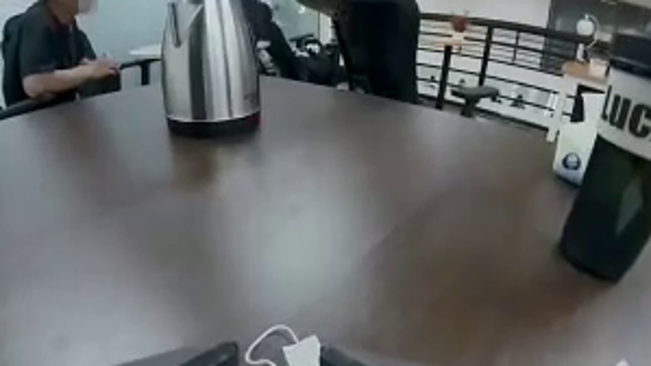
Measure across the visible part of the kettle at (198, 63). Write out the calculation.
True span ≈ 13.8 cm
Endpoints: (162, 63), (255, 63)
Span in the image = 255 - 162 = 93 px
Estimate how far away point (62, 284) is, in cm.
21.6
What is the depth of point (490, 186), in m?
0.347
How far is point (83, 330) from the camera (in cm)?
18.3
